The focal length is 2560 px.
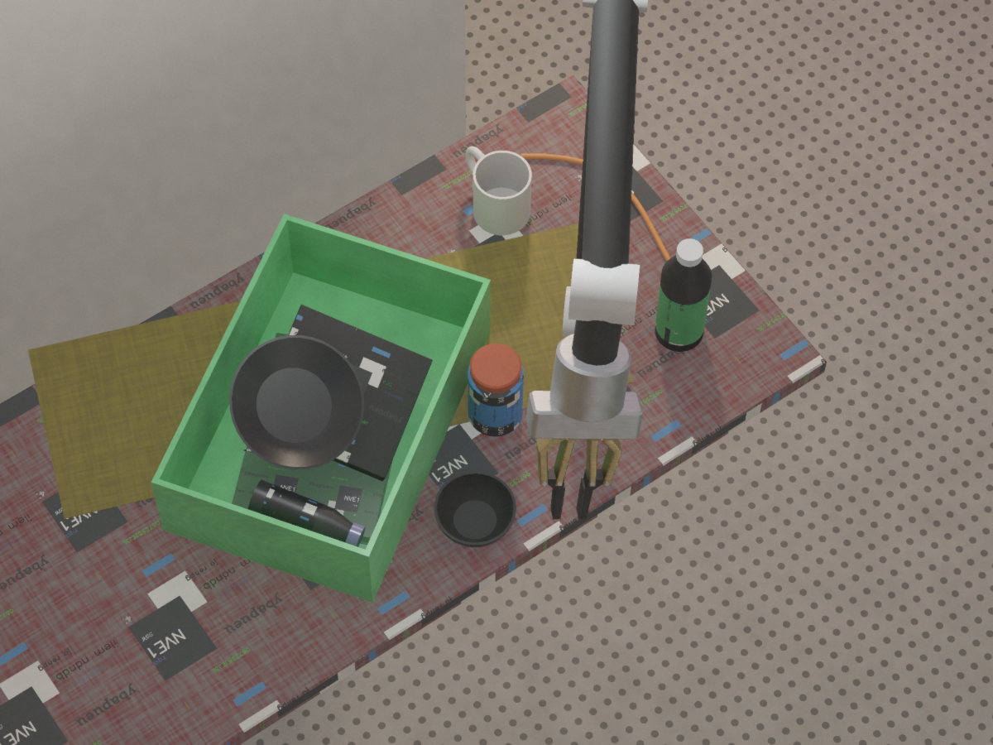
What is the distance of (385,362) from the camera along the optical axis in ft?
9.694

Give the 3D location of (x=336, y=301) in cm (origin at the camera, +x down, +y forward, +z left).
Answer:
(-8.6, 309.8, 19.4)

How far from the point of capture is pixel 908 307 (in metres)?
4.097

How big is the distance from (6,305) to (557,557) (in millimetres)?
965

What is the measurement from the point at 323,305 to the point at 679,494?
1003 mm

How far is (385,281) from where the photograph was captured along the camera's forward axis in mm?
3056

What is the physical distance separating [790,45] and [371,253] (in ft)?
5.078

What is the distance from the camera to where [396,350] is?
9.710 feet

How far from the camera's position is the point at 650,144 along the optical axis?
13.947 ft

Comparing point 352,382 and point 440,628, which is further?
point 440,628

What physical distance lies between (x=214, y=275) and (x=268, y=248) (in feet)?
2.131

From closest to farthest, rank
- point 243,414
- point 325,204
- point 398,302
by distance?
1. point 243,414
2. point 398,302
3. point 325,204

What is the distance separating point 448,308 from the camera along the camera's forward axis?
10.022 ft

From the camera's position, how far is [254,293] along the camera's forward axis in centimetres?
298.1

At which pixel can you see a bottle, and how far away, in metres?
[683,298], 2.964 metres

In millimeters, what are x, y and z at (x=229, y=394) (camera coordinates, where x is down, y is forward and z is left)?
(25, 2883, 300)

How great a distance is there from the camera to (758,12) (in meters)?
4.389

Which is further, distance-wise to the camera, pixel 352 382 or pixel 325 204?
pixel 325 204
